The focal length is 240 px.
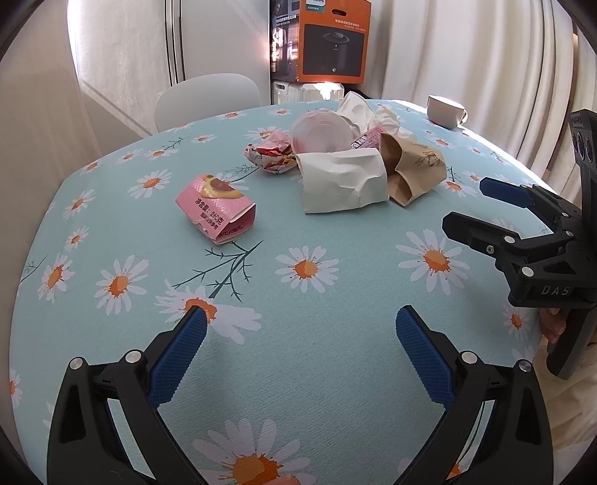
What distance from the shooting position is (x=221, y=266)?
0.508ft

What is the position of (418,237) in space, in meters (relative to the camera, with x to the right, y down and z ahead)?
(0.101, -0.004, 0.178)

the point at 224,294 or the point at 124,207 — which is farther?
the point at 124,207

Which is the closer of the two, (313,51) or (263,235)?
(263,235)

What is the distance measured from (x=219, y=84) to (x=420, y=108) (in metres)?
0.70

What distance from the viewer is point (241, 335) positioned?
12.2 cm

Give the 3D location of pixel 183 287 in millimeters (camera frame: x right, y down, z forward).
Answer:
(-77, 30, 142)

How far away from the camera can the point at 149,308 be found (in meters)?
0.13

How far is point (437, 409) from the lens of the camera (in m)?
0.09

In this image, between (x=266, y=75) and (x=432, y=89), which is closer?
(x=432, y=89)

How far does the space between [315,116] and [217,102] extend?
0.71 m

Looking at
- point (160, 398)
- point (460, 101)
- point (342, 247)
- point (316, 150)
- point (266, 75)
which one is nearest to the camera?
point (160, 398)

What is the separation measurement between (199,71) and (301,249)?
1150mm

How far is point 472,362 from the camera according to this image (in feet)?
0.19

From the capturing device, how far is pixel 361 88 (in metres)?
1.17

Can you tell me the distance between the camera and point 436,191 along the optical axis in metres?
0.23

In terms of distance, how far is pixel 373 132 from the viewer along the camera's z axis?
215 millimetres

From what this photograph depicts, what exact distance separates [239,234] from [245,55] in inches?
47.27

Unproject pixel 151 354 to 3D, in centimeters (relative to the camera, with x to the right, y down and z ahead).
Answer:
(-5.4, 4.1, 6.7)

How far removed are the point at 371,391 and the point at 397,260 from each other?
9.5 centimetres

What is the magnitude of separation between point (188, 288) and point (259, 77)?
1272 millimetres

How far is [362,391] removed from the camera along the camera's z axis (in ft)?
0.33

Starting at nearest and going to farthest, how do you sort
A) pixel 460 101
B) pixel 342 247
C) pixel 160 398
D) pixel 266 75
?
pixel 160 398 → pixel 342 247 → pixel 460 101 → pixel 266 75
